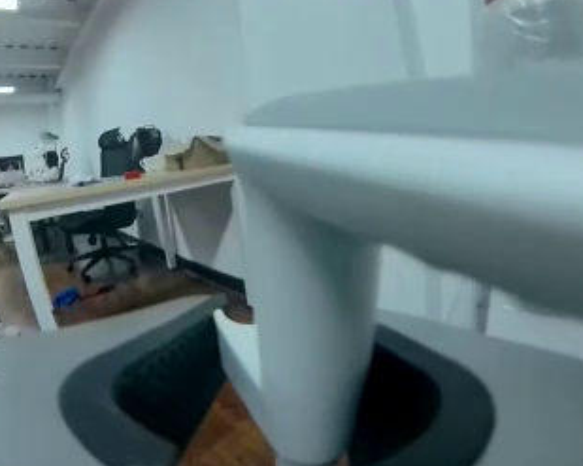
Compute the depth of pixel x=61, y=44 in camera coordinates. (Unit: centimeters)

Around 317.6 centimeters.

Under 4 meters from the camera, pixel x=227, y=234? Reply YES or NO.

YES.

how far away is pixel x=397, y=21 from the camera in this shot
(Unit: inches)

Around 20.8 inches.

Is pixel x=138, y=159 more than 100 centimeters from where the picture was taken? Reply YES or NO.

YES.

